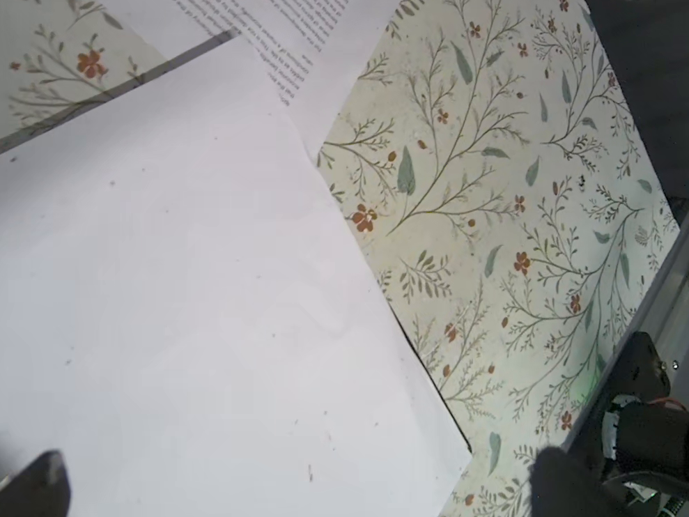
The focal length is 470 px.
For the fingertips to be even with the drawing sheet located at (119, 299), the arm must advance 0.122 metres.
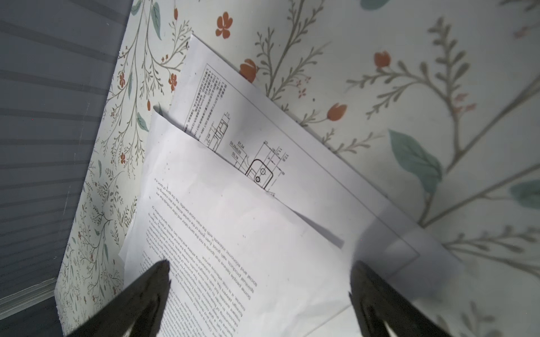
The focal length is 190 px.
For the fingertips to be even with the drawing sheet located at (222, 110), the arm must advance 0.084 metres.
